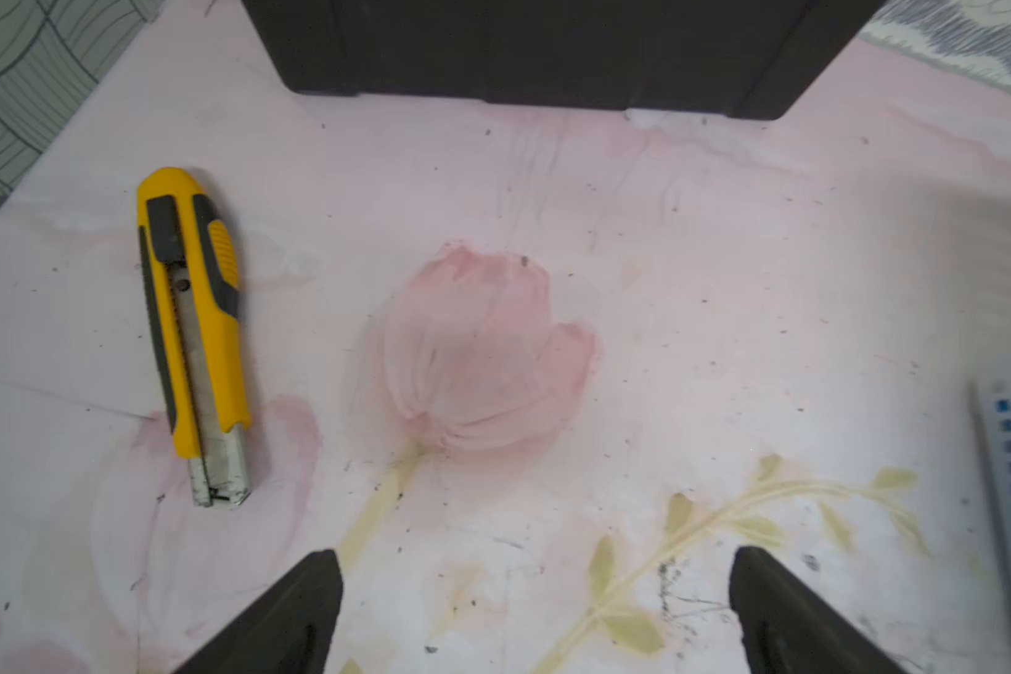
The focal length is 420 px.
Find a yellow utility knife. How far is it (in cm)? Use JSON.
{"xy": [199, 337], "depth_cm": 18.7}
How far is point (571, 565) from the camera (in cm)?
19.1
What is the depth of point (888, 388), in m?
0.241
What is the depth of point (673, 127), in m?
0.283
